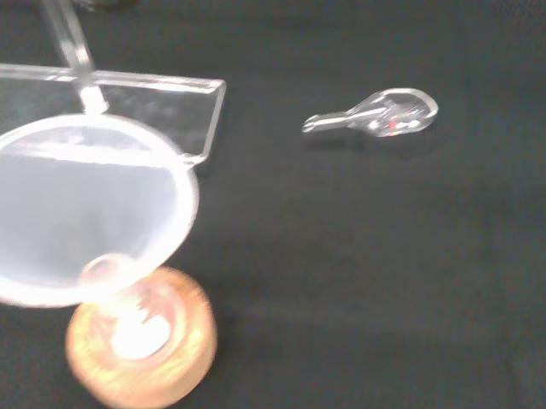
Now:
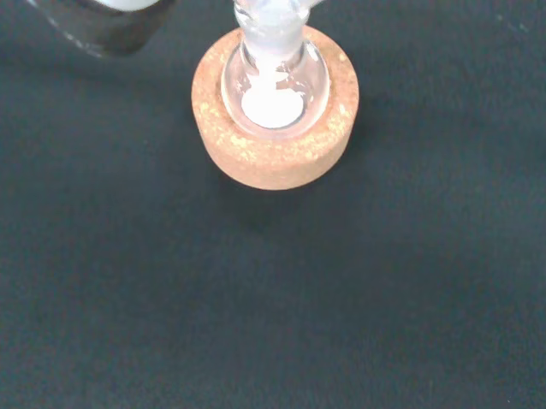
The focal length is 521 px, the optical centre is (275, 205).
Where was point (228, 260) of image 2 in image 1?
out of view
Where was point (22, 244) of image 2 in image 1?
out of view
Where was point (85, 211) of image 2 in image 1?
out of view
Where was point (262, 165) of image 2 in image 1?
[127, 394]
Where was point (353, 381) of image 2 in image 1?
out of view
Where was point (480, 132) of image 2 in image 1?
[319, 338]
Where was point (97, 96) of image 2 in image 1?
out of view
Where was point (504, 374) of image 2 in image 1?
out of view
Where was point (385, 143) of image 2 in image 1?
[242, 357]
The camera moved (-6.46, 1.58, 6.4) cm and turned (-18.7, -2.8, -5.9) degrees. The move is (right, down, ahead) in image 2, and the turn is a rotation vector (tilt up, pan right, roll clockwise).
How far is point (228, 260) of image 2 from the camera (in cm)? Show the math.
In image 1: out of view, so can't triangulate
Depth ~ 25.0 cm
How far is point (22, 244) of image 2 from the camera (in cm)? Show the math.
In image 1: out of view, so can't triangulate
Depth ~ 25.3 cm
